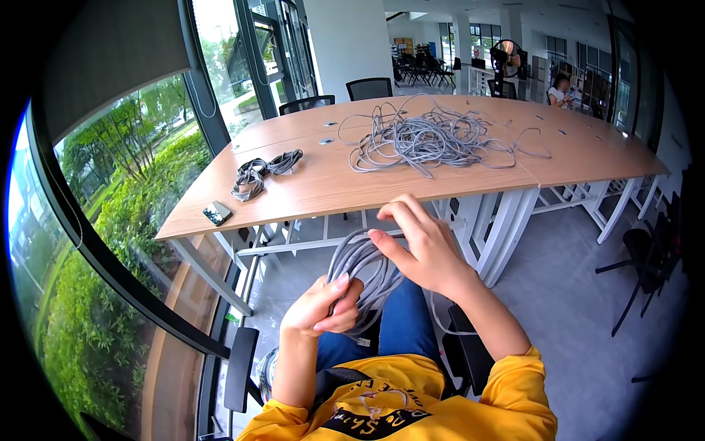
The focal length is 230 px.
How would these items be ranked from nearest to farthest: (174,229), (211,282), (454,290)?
(454,290) → (174,229) → (211,282)

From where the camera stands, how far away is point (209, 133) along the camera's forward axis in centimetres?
120.5

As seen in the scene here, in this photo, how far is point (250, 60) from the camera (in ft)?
6.128

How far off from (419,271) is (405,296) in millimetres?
408

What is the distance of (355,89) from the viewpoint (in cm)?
204.4

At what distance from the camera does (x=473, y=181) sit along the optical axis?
60.5 centimetres

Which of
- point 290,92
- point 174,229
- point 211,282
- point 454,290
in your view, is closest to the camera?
point 454,290

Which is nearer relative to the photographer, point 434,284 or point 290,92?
point 434,284

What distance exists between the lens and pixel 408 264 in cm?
22.1

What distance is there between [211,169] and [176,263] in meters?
0.824

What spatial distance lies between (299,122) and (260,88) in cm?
117.4

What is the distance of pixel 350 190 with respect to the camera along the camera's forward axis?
2.091 ft

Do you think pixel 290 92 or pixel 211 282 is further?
pixel 290 92

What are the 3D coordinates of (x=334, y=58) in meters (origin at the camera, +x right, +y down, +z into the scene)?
(-0.188, -1.652, 1.877)

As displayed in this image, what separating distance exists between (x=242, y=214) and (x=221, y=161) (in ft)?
2.057

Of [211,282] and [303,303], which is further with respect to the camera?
[211,282]

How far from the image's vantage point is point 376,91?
6.874 ft

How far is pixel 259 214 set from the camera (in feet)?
2.066

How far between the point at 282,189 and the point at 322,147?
306 mm

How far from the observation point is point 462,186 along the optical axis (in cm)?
59.0

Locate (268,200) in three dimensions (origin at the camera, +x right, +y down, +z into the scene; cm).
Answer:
(-26.5, -6.4, 67.5)

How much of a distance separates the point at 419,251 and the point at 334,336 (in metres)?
0.417

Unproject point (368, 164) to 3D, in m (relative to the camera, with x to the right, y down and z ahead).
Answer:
(0.047, -0.177, 0.696)
